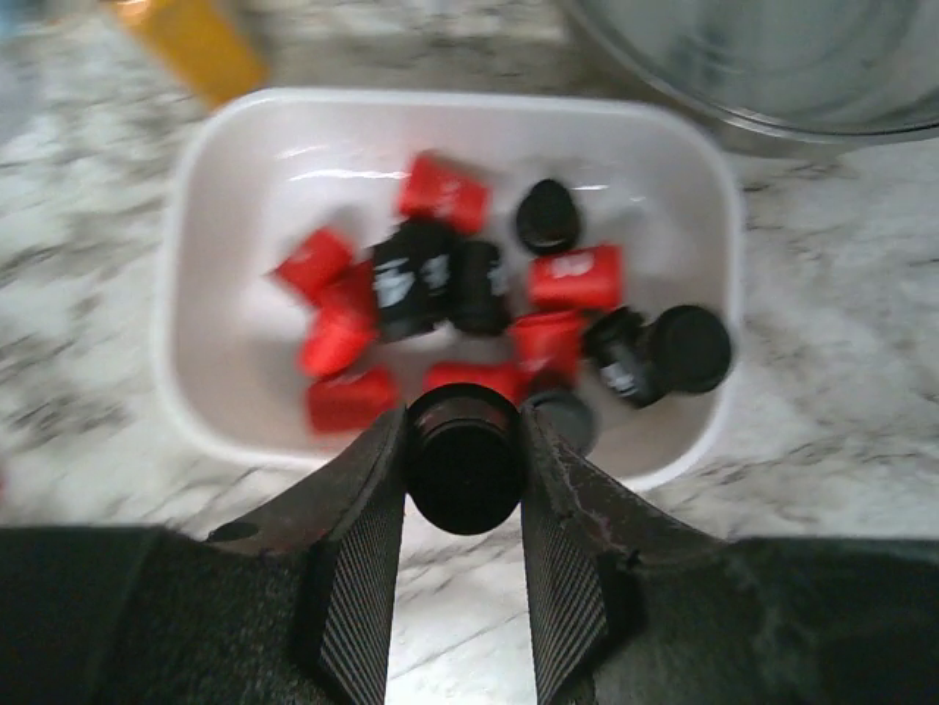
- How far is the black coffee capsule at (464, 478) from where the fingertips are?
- 0.024 m
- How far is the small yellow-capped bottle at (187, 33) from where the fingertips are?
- 0.232 m
